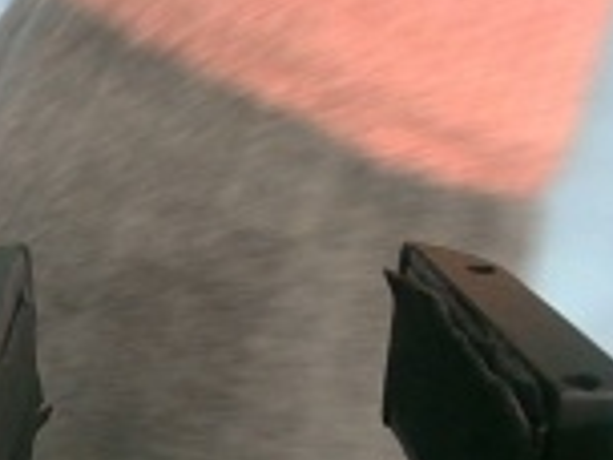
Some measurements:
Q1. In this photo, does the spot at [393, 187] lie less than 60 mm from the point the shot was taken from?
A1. No.

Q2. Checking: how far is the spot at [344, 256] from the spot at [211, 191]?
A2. 23 mm.

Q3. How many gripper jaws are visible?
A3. Two gripper jaws are visible.

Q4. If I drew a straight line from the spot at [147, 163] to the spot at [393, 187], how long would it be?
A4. 38 mm.

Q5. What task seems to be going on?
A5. Handling soft, fabric-like material

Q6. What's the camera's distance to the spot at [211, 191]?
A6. 135 mm.

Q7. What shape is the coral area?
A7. The visible part is roughly a wedge, narrowing toward the upper left.

